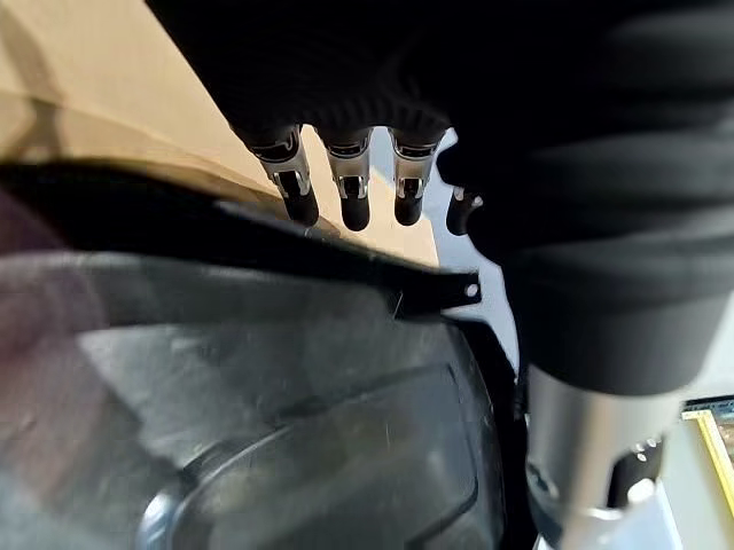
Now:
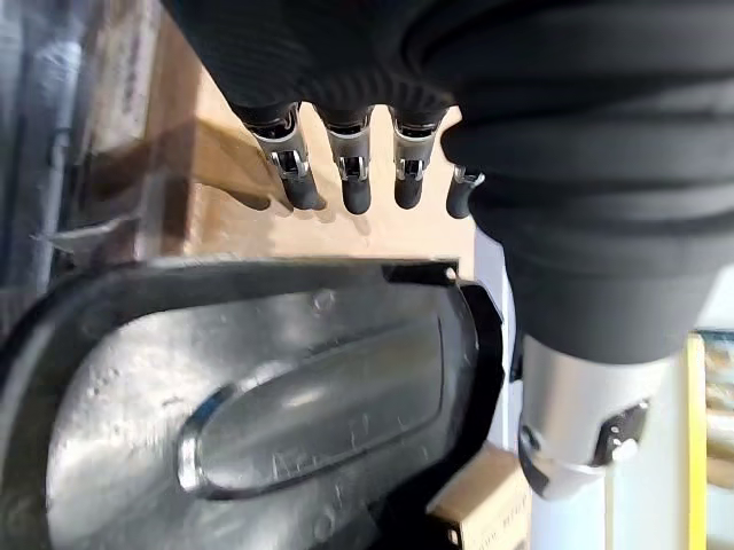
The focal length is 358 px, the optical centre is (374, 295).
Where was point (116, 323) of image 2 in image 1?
moved
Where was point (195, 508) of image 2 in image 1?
out of view
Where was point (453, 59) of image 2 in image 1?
on the gripper
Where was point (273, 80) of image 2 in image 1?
on the gripper
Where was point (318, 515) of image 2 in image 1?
out of view
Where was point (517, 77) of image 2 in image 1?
on the gripper
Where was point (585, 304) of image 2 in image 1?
on the gripper
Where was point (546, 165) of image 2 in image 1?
on the gripper
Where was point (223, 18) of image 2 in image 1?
on the gripper
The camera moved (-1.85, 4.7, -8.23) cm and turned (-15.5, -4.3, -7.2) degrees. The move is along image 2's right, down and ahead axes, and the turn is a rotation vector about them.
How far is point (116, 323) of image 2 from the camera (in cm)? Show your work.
Same point in image 1: it moved, so can't triangulate
Depth by eye ≈ 11.2 cm
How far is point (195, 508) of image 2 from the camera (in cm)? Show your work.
Same point in image 1: out of view, so can't triangulate
Depth by eye ≈ 13.0 cm
